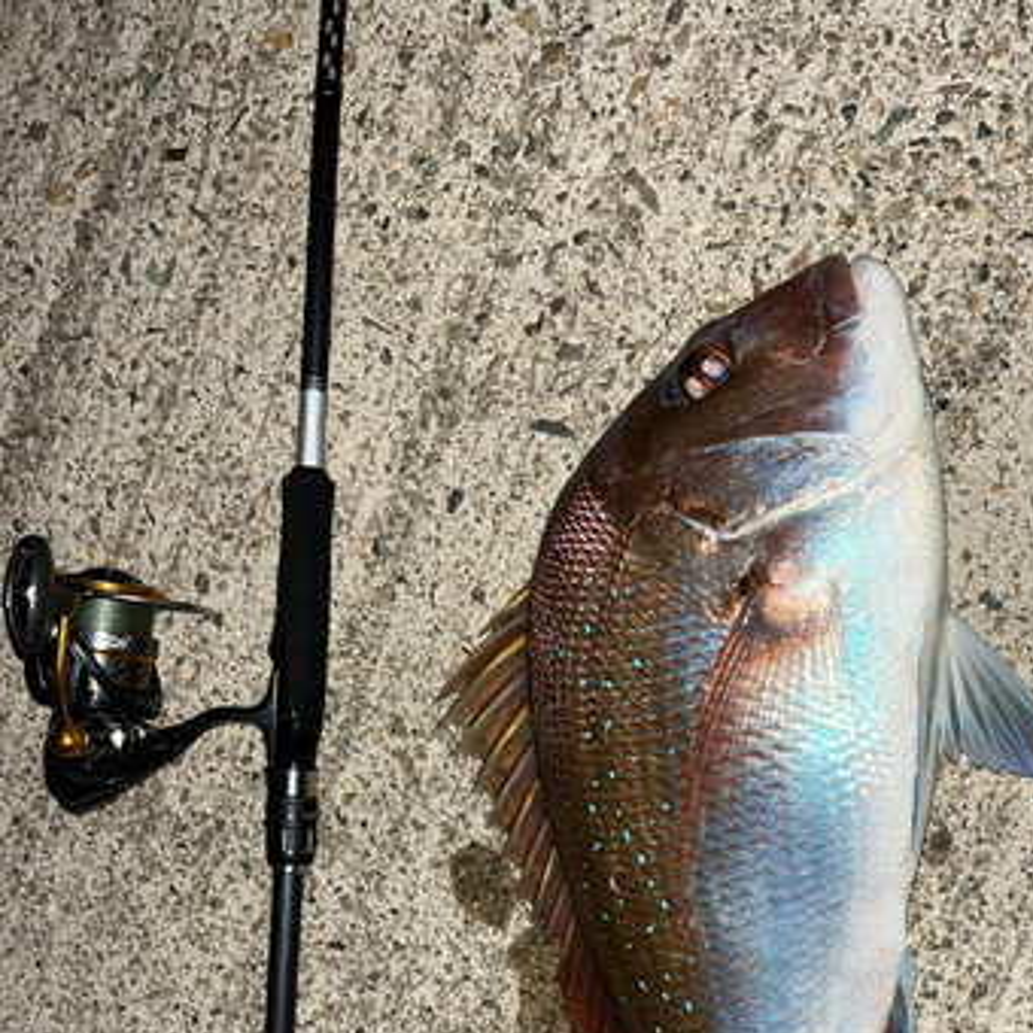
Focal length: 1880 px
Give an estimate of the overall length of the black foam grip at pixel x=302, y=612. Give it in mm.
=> 140 mm
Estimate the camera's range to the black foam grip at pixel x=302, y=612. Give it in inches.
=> 35.1 in
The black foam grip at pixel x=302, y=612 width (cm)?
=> 2.3 cm
